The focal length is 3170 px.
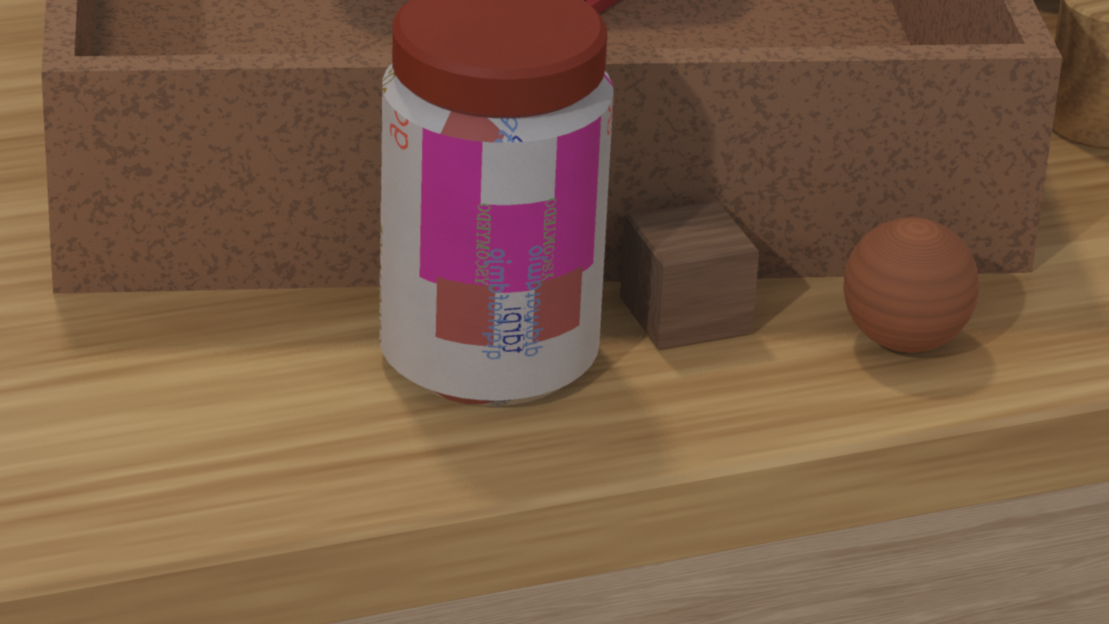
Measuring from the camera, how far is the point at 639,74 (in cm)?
93.1

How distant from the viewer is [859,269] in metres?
0.93

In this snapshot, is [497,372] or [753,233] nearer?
[497,372]

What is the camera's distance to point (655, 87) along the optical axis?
933mm

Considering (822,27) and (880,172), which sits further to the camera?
(822,27)

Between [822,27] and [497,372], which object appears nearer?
[497,372]

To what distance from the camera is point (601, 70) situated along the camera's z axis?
87.0cm

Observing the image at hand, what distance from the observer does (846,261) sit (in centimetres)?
97.3

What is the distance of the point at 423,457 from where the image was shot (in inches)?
34.86

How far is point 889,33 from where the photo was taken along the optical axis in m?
1.11

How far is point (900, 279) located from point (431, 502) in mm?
155

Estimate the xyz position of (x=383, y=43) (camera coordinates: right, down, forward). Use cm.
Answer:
(-5.9, -9.2, 108.8)

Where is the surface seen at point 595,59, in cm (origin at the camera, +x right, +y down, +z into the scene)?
(1.1, -6.9, 86.3)

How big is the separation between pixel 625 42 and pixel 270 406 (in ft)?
0.82

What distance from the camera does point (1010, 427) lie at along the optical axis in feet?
3.00

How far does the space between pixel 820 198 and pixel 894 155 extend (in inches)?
1.02

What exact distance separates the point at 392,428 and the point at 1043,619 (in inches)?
58.18

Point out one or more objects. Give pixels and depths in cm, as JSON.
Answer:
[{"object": "block", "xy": [689, 275], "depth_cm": 92.5}, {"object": "jar", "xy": [494, 196], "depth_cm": 86.4}]
